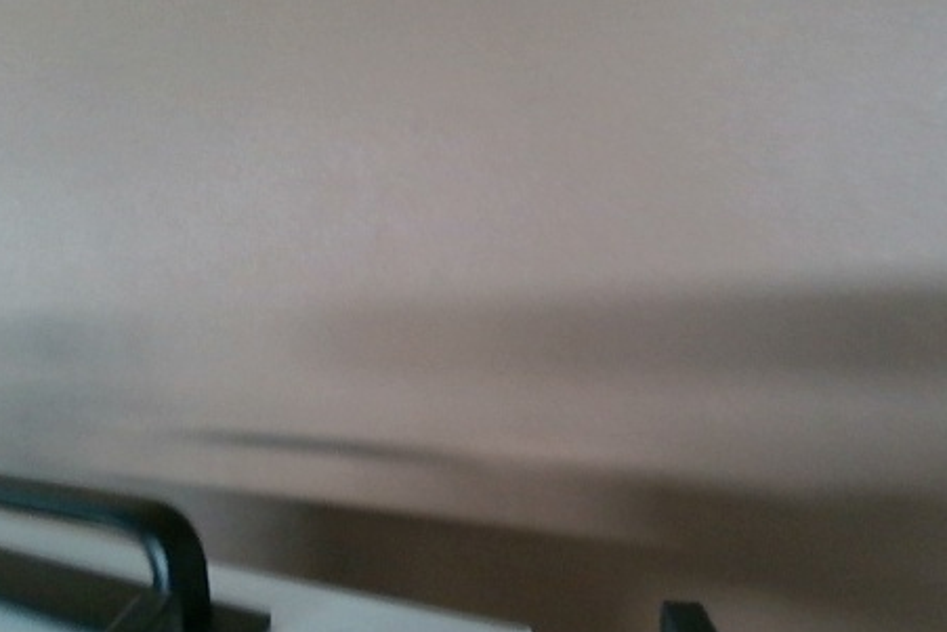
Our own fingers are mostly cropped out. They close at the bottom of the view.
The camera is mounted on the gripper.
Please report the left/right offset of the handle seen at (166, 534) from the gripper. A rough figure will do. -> 0.09m left
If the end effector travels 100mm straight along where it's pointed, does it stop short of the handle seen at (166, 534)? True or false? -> false
